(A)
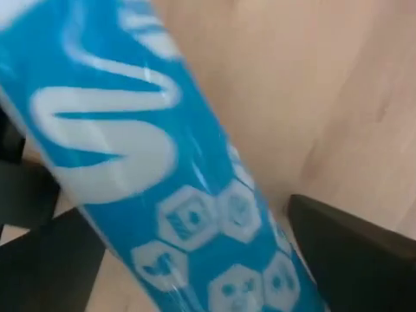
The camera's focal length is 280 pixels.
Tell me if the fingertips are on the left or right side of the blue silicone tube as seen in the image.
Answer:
right
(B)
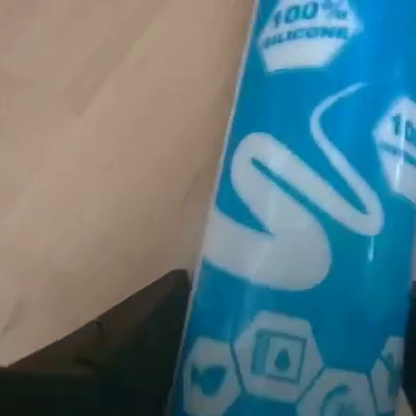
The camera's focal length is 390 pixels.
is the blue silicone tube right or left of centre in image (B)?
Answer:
right
